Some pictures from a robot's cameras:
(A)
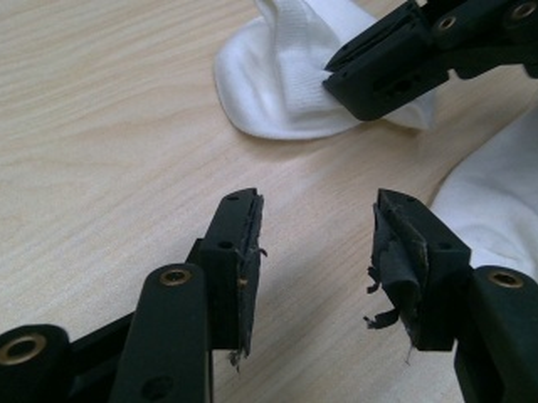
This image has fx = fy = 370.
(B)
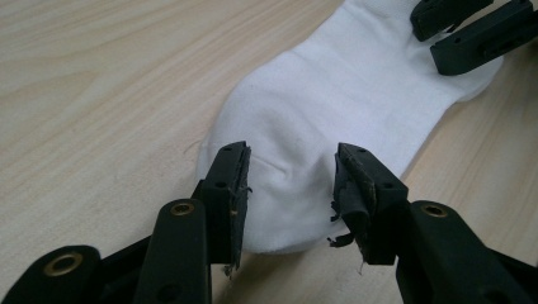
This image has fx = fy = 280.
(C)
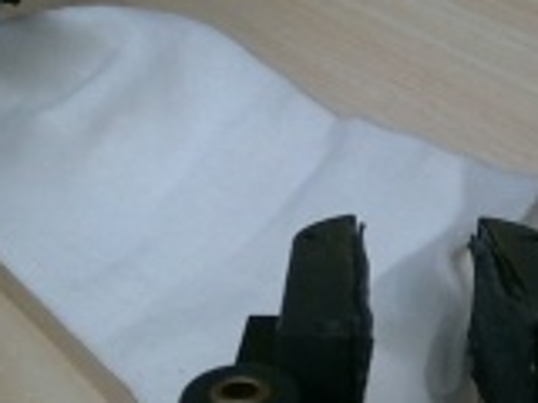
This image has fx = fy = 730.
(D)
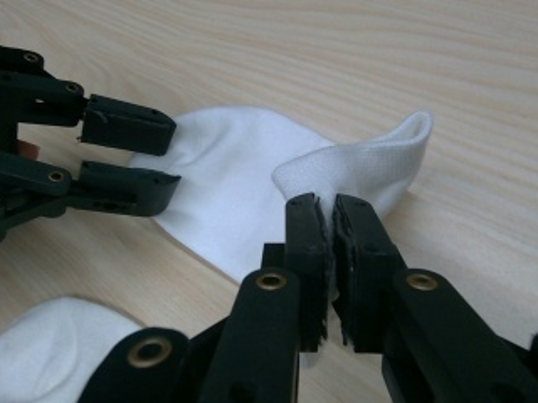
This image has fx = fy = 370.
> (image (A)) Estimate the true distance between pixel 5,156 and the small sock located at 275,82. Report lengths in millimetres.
106mm.
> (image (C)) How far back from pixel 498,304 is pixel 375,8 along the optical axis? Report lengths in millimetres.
116mm.
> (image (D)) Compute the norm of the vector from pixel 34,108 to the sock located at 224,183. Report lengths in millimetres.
90mm.
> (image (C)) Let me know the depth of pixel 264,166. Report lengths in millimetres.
180mm.
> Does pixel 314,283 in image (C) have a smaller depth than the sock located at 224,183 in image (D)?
Yes.
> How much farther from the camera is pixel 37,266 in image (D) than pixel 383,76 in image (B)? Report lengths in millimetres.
42mm.
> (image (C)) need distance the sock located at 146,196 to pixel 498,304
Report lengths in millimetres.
117mm.
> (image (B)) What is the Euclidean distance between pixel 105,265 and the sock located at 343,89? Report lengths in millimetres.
121mm.
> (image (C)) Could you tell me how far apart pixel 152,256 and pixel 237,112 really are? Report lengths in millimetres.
43mm.
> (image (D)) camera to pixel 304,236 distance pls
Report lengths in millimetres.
81mm.
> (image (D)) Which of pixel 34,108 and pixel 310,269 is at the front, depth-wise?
Pixel 310,269.
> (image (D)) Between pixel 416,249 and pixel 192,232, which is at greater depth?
Pixel 192,232.
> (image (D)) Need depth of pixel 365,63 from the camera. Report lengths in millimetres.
198mm.
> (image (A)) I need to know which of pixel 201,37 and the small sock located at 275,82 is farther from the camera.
Pixel 201,37.
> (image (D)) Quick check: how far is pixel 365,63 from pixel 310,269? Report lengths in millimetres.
159mm.
